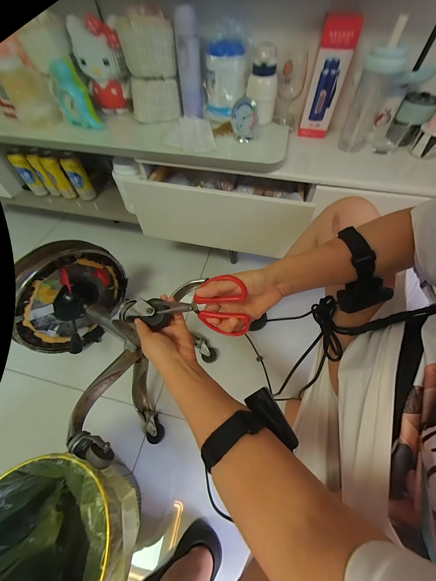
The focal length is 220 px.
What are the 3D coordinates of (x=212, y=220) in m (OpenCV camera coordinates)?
(-0.016, -0.213, 0.677)

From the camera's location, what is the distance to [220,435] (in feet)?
0.722

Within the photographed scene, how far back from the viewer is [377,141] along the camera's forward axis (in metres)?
0.670

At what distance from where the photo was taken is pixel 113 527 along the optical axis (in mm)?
363

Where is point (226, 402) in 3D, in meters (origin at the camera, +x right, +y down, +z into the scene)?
(0.009, 0.127, 0.252)

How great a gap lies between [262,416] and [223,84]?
828 millimetres

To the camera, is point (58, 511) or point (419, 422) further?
point (58, 511)

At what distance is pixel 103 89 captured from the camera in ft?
2.191

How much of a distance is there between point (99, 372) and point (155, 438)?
11.41 inches

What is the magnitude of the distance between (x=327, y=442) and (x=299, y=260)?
302mm

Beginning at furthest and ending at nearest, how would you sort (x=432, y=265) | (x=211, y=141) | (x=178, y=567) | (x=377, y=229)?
(x=211, y=141) > (x=178, y=567) > (x=377, y=229) > (x=432, y=265)

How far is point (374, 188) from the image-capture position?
1.935ft

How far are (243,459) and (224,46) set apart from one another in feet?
2.824

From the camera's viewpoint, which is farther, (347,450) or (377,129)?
(377,129)

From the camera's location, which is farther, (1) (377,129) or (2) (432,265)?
(1) (377,129)

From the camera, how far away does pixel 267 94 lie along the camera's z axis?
0.658 meters

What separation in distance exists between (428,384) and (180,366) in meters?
0.259

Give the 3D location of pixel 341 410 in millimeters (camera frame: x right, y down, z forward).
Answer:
(138, 135, 249)

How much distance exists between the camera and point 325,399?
15.61 inches

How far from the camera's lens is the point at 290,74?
67.6cm

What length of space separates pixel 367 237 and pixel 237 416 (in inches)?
11.05

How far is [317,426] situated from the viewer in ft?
1.242

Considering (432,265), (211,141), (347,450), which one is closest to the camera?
(347,450)
